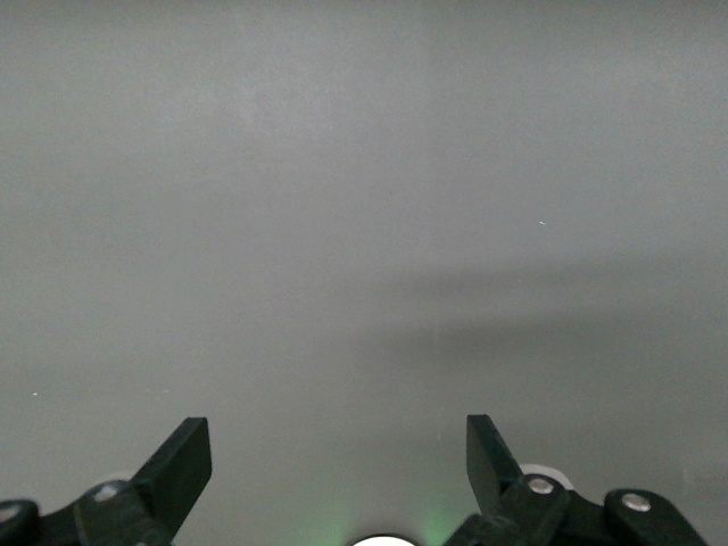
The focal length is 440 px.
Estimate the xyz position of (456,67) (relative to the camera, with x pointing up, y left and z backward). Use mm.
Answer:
(241, -102, -503)

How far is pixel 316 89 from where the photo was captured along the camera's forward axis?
1.676 ft

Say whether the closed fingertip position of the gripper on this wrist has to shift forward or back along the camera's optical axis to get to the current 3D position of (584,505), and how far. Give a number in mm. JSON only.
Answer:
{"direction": "back", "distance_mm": 58}

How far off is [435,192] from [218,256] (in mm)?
283

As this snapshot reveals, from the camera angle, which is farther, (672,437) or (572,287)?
(672,437)

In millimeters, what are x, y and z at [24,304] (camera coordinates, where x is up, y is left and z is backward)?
(-35, 455, -579)

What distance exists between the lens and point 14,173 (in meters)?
0.538

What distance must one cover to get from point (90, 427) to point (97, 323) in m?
0.160

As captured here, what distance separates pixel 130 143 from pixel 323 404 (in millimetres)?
413

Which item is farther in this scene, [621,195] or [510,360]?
[510,360]

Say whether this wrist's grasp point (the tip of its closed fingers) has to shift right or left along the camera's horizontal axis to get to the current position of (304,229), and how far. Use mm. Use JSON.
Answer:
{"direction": "left", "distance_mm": 68}

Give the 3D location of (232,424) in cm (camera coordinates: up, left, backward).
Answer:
(-20.7, 19.0, -61.8)

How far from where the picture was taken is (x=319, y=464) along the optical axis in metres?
0.631

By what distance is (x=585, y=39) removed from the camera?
0.494 meters

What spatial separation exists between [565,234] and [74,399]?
0.698 metres

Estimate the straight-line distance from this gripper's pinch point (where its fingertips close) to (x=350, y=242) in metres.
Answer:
0.404

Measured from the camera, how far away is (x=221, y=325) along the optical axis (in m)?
0.583

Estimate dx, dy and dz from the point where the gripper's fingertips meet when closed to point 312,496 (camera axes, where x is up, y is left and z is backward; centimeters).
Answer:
(-25.9, 7.1, -48.0)

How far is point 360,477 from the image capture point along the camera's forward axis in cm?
63.5

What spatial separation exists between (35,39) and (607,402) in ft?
2.767

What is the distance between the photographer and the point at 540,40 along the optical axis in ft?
1.623

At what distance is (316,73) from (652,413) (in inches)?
24.72

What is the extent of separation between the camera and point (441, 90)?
50.9 centimetres

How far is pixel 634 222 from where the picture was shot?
21.36 inches

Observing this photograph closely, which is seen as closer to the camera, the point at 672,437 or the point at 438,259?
the point at 438,259
